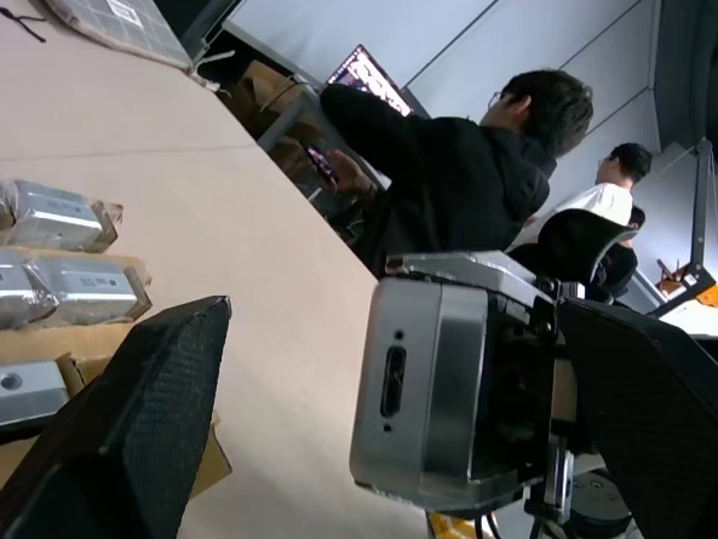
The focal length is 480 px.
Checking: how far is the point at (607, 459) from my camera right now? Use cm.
Approximately 8.1 cm
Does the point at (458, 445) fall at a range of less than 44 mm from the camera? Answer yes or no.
No
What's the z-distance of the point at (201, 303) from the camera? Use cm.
Approximately 9.3 cm
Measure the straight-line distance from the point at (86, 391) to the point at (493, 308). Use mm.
Approximately 90 mm
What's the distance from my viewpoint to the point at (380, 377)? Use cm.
Approximately 10.5 cm
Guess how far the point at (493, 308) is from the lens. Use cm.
Approximately 11.9 cm
